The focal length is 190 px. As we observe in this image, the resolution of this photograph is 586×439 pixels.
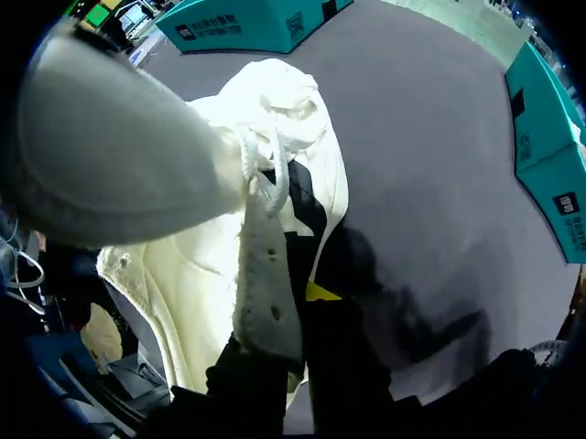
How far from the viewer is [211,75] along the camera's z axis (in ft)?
0.878

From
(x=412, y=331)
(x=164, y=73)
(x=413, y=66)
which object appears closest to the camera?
(x=412, y=331)

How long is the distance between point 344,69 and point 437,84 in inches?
5.55

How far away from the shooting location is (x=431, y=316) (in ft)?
0.499

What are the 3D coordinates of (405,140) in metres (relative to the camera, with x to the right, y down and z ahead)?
(0.122, -0.079, 0.185)

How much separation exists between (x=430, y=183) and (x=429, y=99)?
0.124m

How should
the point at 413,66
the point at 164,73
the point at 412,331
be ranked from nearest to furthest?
the point at 412,331
the point at 413,66
the point at 164,73

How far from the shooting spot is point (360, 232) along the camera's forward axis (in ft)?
0.603

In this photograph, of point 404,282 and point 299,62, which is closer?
point 404,282

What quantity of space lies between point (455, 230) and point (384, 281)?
0.100 metres

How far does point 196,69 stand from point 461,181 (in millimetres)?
495

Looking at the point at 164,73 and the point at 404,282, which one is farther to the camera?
the point at 164,73

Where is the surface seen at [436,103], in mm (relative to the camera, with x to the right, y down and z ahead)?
(185, -142, 179)

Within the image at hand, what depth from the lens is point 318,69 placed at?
0.221 metres

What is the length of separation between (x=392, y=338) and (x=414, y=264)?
0.087 m

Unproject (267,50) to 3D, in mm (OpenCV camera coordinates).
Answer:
(-49, -268, 241)

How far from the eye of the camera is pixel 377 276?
0.174 metres

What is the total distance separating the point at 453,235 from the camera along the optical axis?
16.0cm

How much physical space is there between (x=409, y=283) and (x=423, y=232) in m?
0.055

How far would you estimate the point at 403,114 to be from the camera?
0.188 meters

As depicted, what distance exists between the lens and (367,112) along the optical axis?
19.8 centimetres

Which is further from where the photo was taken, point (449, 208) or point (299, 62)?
point (299, 62)

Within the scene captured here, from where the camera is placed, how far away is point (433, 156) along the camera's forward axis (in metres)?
0.175
